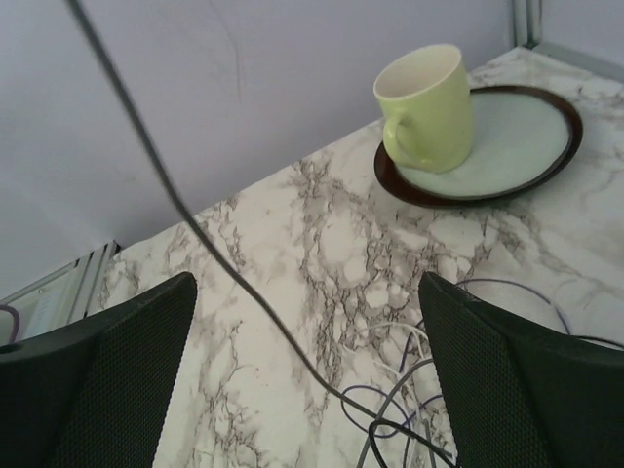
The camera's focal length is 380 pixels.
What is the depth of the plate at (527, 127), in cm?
37.8
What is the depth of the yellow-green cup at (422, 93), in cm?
37.1
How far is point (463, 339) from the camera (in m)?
0.11
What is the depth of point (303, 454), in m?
0.28
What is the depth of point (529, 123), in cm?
38.6
